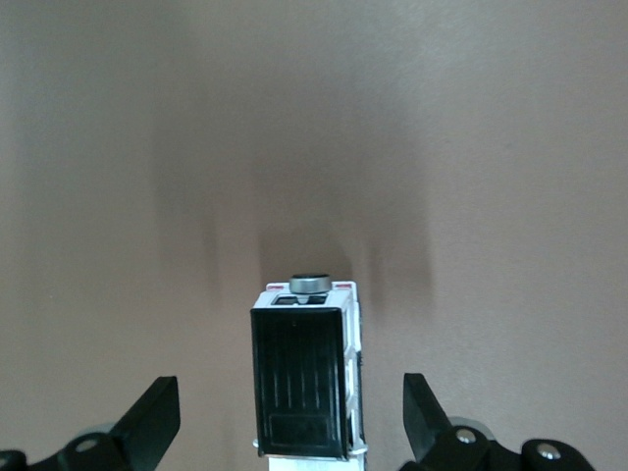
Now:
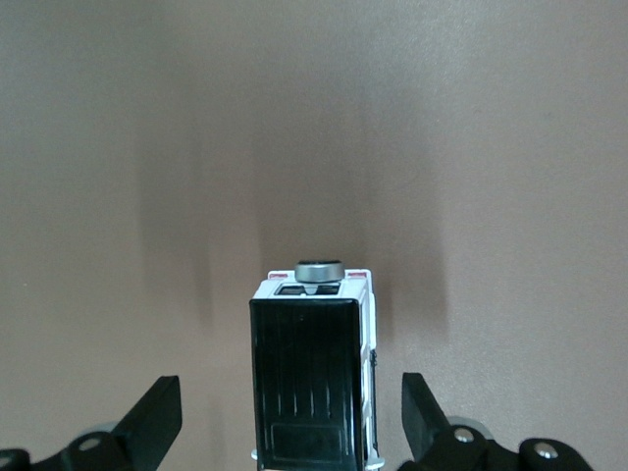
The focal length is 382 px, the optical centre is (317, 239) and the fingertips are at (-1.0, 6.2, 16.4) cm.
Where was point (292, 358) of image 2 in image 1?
[286, 359]
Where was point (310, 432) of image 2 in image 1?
[302, 421]
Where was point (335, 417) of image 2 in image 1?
[323, 408]
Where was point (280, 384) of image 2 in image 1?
[276, 380]
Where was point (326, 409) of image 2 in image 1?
[315, 401]
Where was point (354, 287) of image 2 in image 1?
[339, 298]
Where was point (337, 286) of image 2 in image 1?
[324, 296]
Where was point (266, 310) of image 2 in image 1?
[264, 318]
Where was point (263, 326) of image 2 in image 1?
[262, 331]
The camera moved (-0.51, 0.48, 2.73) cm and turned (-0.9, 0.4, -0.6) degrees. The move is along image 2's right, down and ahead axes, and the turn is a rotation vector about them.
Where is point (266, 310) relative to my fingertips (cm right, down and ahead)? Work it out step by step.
In image 1: (264, 318)
Lens distortion: small
Without the rotation = (264, 318) rotated by (0.9, -0.4, 0.6) degrees = (261, 311)
Parallax in x = 261 - 266 = -5 px, too small to triangulate
Estimated depth ~ 14.8 cm
Right of the camera = (x - centre x) * depth / focal length = (266 - 317) * 14.8 / 382 = -2.0 cm
Down from the camera = (y - centre y) * depth / focal length = (310 - 239) * 14.8 / 382 = 2.8 cm
Offset = (right, down, depth) - fingertips = (-2.0, 2.8, 14.8) - (-1.0, 6.2, 16.4) = (-1.0, -3.4, -1.6) cm
Between the fingers? no
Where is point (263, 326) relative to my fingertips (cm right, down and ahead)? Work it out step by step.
In image 1: (262, 331)
Lens distortion: small
Without the rotation = (262, 331) rotated by (0.9, -0.4, 0.6) degrees = (259, 324)
Parallax in x = 259 - 263 = -4 px, too small to triangulate
Estimated depth ~ 14.9 cm
Right of the camera = (x - centre x) * depth / focal length = (263 - 317) * 14.9 / 382 = -2.1 cm
Down from the camera = (y - centre y) * depth / focal length = (326 - 239) * 14.9 / 382 = 3.4 cm
Offset = (right, down, depth) - fingertips = (-2.1, 3.4, 14.9) - (-1.0, 6.2, 16.4) = (-1.1, -2.8, -1.5) cm
Between the fingers? no
